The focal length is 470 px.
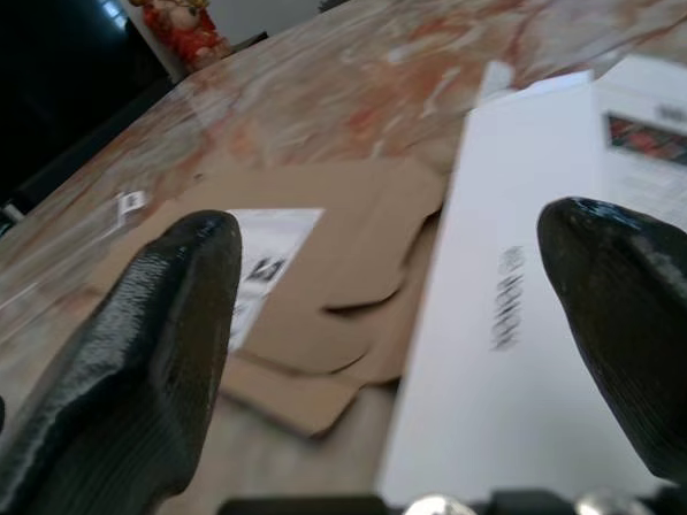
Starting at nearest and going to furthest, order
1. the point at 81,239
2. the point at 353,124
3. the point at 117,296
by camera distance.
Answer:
the point at 117,296 → the point at 353,124 → the point at 81,239

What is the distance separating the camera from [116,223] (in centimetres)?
43.9

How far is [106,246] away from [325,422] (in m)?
0.324

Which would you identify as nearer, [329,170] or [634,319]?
[634,319]

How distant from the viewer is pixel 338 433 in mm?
156

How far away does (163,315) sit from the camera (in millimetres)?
61

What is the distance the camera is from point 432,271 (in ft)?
0.550

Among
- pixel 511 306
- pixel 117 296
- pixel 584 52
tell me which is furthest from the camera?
pixel 584 52

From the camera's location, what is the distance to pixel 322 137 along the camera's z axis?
1.208ft

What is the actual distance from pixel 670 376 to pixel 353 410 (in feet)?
0.364

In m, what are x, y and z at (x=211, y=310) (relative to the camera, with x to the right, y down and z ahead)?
(-0.022, 0.009, 0.076)

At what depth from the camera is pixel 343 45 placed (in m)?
0.557

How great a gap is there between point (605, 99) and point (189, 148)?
1.419 ft

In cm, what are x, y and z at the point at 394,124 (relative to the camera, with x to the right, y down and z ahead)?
(3.5, -9.3, 32.8)

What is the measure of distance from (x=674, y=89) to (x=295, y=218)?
189 mm

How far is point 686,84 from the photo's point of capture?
20.0 centimetres

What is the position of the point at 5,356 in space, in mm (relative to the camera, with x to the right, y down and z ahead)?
(-240, 71, 331)

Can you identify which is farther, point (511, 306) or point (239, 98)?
point (239, 98)

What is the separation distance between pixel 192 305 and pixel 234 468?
0.404 ft

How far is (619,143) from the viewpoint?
0.571 feet

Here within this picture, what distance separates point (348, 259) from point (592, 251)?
14.1cm

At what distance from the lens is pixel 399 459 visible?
0.122 meters

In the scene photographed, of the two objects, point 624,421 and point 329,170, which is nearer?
point 624,421
